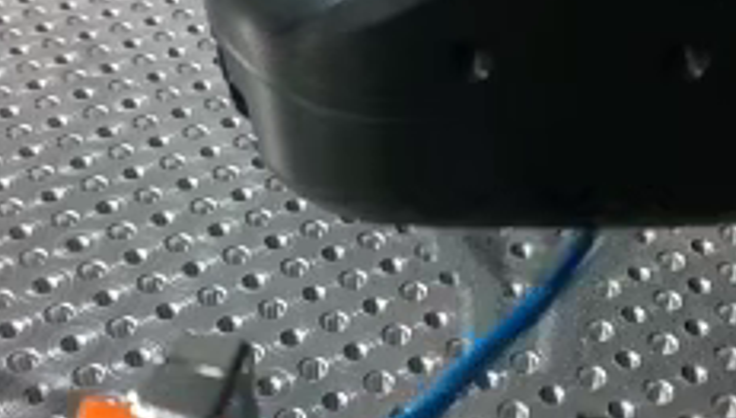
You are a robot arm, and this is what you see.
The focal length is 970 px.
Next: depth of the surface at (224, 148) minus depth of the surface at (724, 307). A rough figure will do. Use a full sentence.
Relative to the camera, the surface at (224, 148) is deeper than the surface at (724, 307) by 62 mm.

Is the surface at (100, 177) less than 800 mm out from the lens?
yes

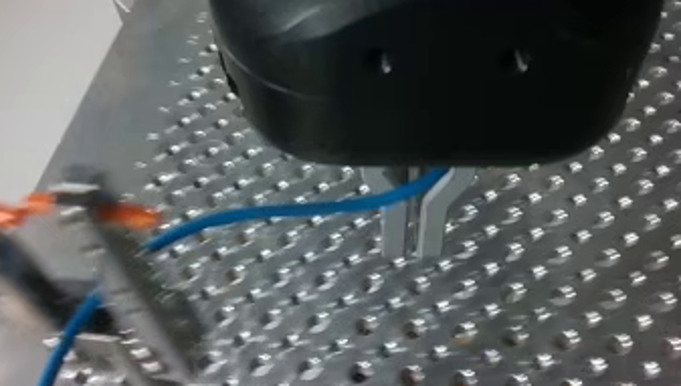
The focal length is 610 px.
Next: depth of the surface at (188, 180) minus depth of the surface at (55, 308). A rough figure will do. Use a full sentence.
Relative to the camera, the surface at (188, 180) is deeper than the surface at (55, 308) by 187 mm.

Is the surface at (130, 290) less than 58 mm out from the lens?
no

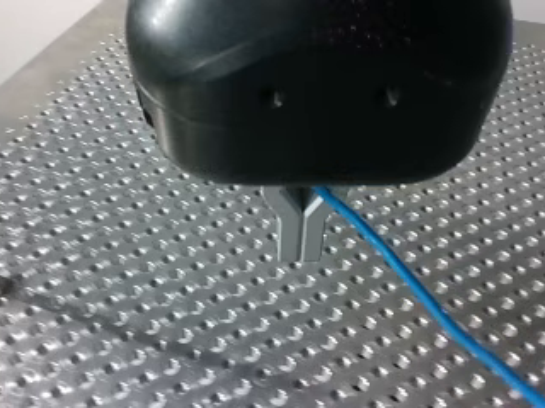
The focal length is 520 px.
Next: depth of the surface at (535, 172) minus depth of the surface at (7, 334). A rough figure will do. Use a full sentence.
Relative to the camera, the surface at (535, 172) is deeper than the surface at (7, 334) by 135 mm.

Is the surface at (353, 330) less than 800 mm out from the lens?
yes

